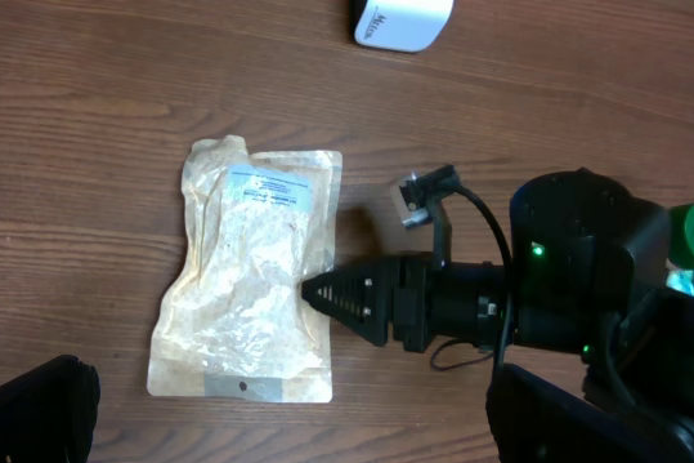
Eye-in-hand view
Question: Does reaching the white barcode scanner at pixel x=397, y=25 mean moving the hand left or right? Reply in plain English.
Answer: The white barcode scanner at pixel x=397, y=25 is positioned to the gripper's right.

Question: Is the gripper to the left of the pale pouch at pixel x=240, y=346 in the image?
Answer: no

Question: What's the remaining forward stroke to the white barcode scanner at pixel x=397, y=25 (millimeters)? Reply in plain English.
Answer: To be level with the white barcode scanner at pixel x=397, y=25, the gripper must still advance 395 mm.

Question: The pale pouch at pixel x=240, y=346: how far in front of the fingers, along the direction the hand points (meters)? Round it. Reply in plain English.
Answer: Moving straight along its axis, the tool tip reaches the level of the pale pouch at pixel x=240, y=346 after 0.20 m.

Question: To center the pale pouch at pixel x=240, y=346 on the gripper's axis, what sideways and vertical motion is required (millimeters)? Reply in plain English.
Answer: Aligning the claw with the pale pouch at pixel x=240, y=346 in gripper coordinates takes 40 mm left and 164 mm down.

